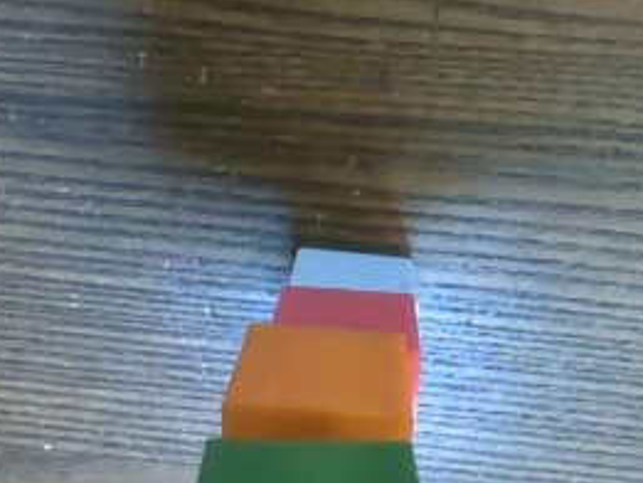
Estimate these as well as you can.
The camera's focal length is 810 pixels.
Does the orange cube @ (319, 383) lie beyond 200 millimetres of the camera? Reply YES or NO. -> NO.
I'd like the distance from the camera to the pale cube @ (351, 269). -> About 171 millimetres.
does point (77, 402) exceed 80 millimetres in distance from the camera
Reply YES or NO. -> YES.
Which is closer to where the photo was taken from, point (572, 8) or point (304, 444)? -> Point (304, 444).
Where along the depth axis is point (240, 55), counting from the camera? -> About 168 millimetres.
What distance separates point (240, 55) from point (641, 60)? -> About 80 millimetres.
